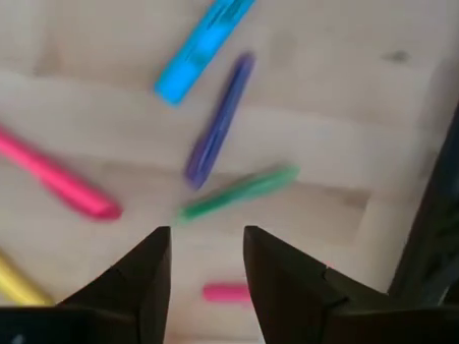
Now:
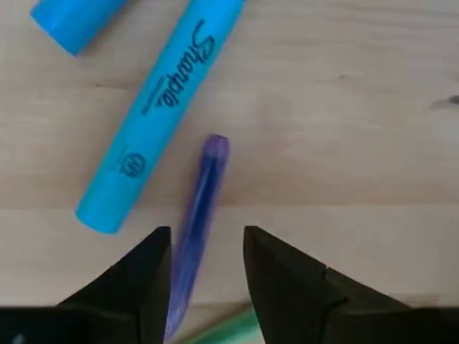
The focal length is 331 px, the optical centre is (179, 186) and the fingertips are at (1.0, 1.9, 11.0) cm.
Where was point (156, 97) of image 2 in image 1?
[219, 16]
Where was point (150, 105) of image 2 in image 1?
[214, 21]
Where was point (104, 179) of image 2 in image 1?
[176, 65]
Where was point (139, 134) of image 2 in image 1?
[203, 40]
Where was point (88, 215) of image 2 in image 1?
[163, 86]
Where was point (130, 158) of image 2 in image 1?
[196, 54]
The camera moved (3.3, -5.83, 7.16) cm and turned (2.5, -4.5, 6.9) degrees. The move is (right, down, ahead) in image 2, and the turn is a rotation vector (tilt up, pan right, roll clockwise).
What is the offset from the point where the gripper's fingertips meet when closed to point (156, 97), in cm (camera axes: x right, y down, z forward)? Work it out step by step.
In image 1: (219, 16)
Lens distortion: small
Without the rotation = (219, 16) rotated by (-2.5, 4.5, -6.9) degrees = (225, 27)
Parallax in y = 27 - 97 = -70 px
Pixels from centre = 27 - 186 = -159 px
Depth = (focal length * move down - pixels from centre * move ahead) / parallax = (331 * (-5.83) - (-159) * 7.16) / (-70) = (-1929.73 - (-1138.44)) / (-70) = -791.29 / (-70) = 11.3 cm
Right of the camera = (x - centre x) * depth / focal length = (156 - 179) * 11.3 / 331 = -0.8 cm
Down from the camera = (y - centre y) * depth / focal length = (97 - 186) * 11.3 / 331 = -3.0 cm
From the fingertips = (right, down, depth) - fingertips = (-0.8, -3.0, 11.3) - (1.0, 1.9, 11.0) = (-1.8, -4.9, 0.3) cm
Between the fingers? no
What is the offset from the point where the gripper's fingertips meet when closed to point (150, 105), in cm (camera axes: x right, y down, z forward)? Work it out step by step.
In image 1: (214, 21)
Lens distortion: small
Without the rotation = (214, 21) rotated by (-2.5, 4.5, -6.9) degrees = (220, 33)
Parallax in y = 33 - 105 = -72 px
Pixels from centre = 33 - 186 = -153 px
Depth = (focal length * move down - pixels from centre * move ahead) / parallax = (331 * (-5.83) - (-153) * 7.16) / (-72) = (-1929.73 - (-1095.48)) / (-72) = -834.25 / (-72) = 11.6 cm
Right of the camera = (x - centre x) * depth / focal length = (150 - 179) * 11.6 / 331 = -1.0 cm
Down from the camera = (y - centre y) * depth / focal length = (105 - 186) * 11.6 / 331 = -2.8 cm
From the fingertips = (right, down, depth) - fingertips = (-1.0, -2.8, 11.6) - (1.0, 1.9, 11.0) = (-2.0, -4.7, 0.6) cm
Between the fingers? no
